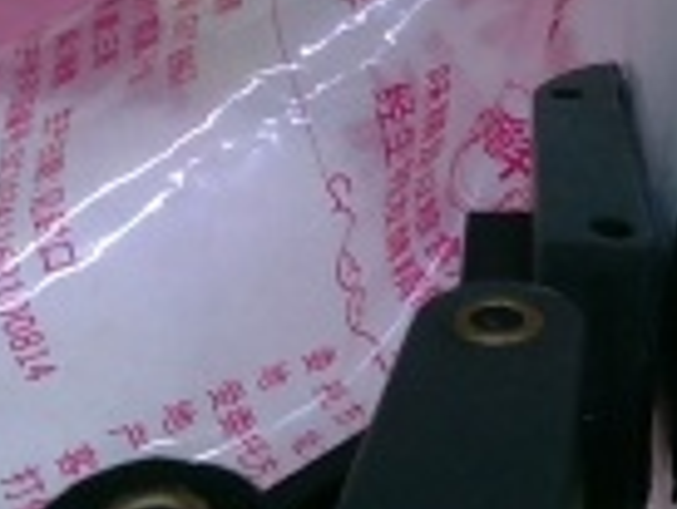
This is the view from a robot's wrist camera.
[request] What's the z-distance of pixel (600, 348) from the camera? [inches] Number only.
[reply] 3
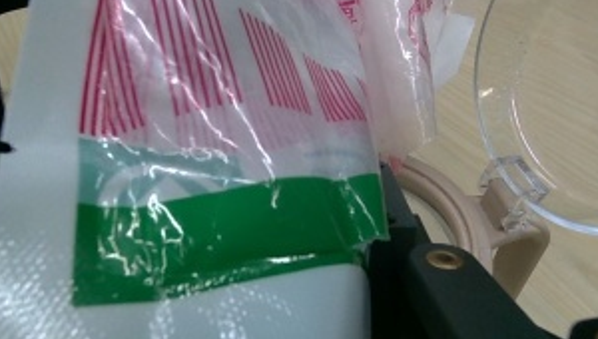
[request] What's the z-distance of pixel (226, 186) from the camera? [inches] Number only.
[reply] 3
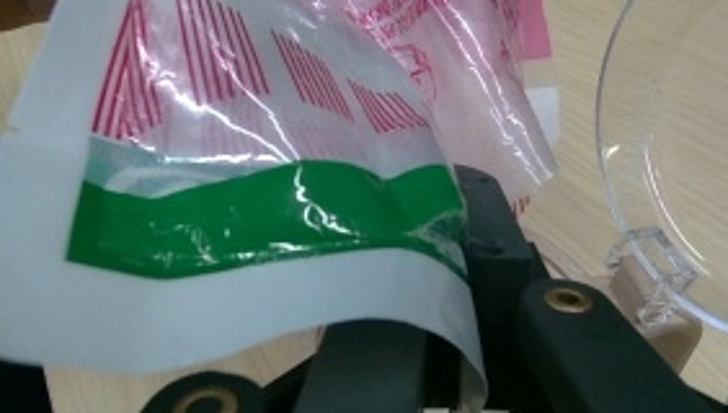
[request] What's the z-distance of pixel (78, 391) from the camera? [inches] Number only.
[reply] 9
